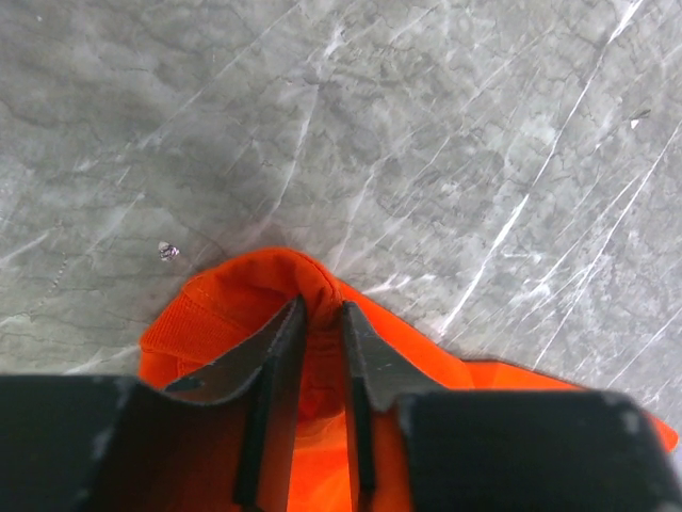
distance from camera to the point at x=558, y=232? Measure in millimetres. The distance from the camera to the point at x=558, y=232 is 239 millimetres.
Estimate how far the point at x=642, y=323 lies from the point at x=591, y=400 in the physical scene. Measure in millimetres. The distance from the point at x=591, y=400 to the point at x=642, y=323 is 399 millimetres.
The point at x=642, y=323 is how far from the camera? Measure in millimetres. The point at x=642, y=323 is at a depth of 351 millimetres.
